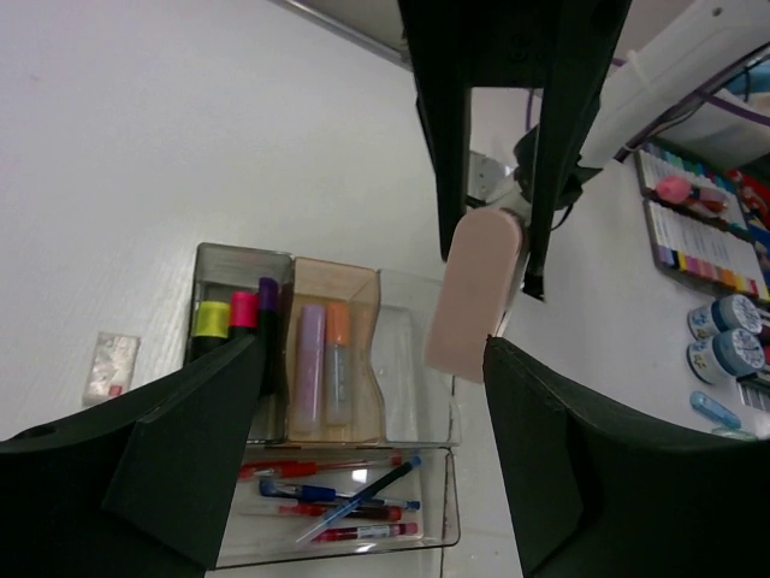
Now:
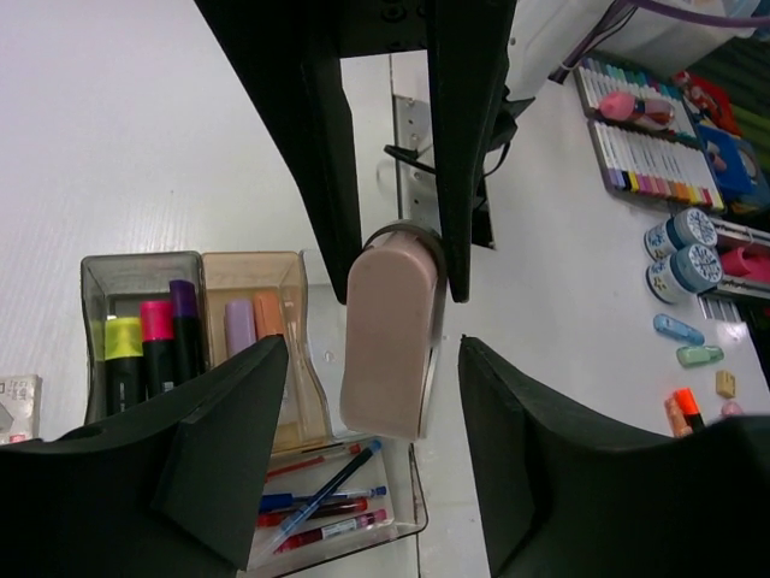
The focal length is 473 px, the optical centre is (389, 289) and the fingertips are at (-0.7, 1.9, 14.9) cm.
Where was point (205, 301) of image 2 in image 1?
[291, 299]
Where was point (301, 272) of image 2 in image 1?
[376, 290]
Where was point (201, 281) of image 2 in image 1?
[288, 281]
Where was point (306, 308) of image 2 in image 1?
[375, 323]
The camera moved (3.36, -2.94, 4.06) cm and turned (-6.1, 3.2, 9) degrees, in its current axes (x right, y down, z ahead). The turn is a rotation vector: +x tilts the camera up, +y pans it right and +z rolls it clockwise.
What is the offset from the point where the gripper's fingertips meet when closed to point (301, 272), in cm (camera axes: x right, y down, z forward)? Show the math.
Same point in image 1: (376, 290)
Lens distortion: small
Corrected for the turn = (376, 290) rotated by (6.1, -3.2, -9) degrees = (346, 244)
Disparity in x = 346 - 301 = 45 px
Pixels from centre = 346 - 389 = -43 px
Depth = (focal length × move right - pixels from centre × move ahead) / disparity = (473 × 3.36 - (-43) × 4.06) / 45 = (1589.28 - (-174.58)) / 45 = 1763.86 / 45 = 39.2 cm
Right of the camera = (x - centre x) × depth / focal length = (301 - 389) × 39.2 / 473 = -7.3 cm
Down from the camera = (y - centre y) × depth / focal length = (272 - 289) × 39.2 / 473 = -1.4 cm
From the fingertips = (right, down, depth) - fingertips = (-7.3, -1.4, 39.2) - (-0.7, 1.9, 14.9) = (-6.6, -3.3, 24.3) cm
Between the fingers? no
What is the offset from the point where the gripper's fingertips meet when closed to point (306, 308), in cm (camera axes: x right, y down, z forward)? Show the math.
Same point in image 1: (375, 323)
Lens distortion: small
Corrected for the turn = (375, 323) rotated by (6.1, -3.2, -9) degrees = (350, 277)
Disparity in x = 350 - 306 = 44 px
Pixels from centre = 350 - 389 = -39 px
Depth = (focal length × move right - pixels from centre × move ahead) / disparity = (473 × 3.36 - (-39) × 4.06) / 44 = (1589.28 - (-158.34)) / 44 = 1747.62 / 44 = 39.7 cm
Right of the camera = (x - centre x) × depth / focal length = (306 - 389) × 39.7 / 473 = -7.0 cm
Down from the camera = (y - centre y) × depth / focal length = (308 - 289) × 39.7 / 473 = 1.6 cm
From the fingertips = (right, down, depth) - fingertips = (-7.0, 1.6, 39.7) - (-0.7, 1.9, 14.9) = (-6.3, -0.3, 24.8) cm
Between the fingers? no
